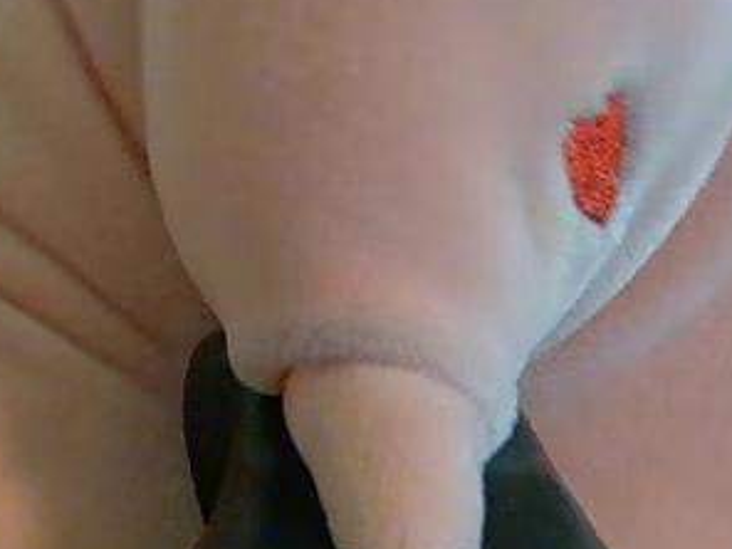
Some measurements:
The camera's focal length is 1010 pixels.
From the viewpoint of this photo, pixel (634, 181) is 8.1 centimeters away.
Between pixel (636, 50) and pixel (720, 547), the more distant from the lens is pixel (720, 547).
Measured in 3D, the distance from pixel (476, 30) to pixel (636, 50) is 1.5 centimeters.
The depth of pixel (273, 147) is 6.8 centimeters.
